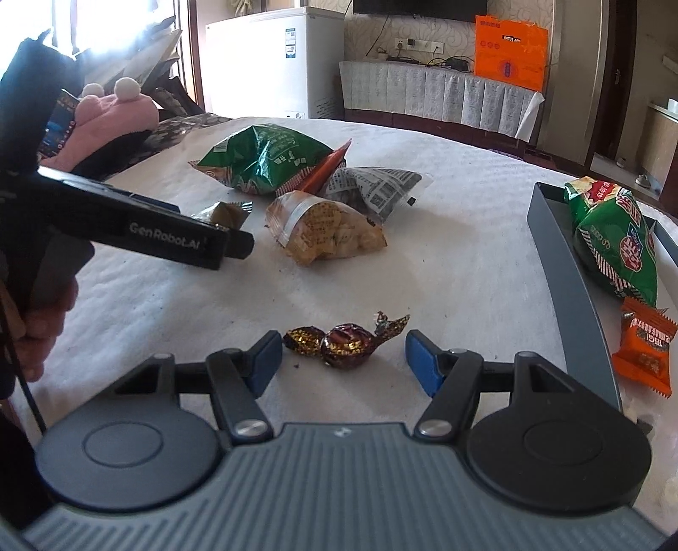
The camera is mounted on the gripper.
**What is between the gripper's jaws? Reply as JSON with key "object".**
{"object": "wrapped candy"}

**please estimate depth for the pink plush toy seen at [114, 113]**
40.9cm

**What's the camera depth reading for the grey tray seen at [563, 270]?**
17.6cm

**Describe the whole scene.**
A gripper is positioned over a white-covered table with several wrapped snacks on it and a tray on the right. A second black device is held by a hand on the left. Behind the table are a white appliance, a cloth-draped cabinet and an orange bag.

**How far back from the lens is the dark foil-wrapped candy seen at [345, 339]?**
15.5cm

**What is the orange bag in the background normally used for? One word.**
Carrying

